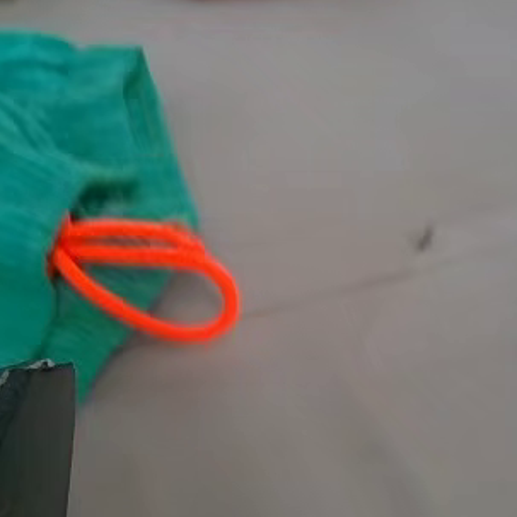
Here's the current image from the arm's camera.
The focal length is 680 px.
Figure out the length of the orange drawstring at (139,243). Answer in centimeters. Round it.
About 6 cm.
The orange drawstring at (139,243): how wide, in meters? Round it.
About 0.04 m.
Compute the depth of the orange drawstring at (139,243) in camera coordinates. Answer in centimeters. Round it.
About 22 cm.
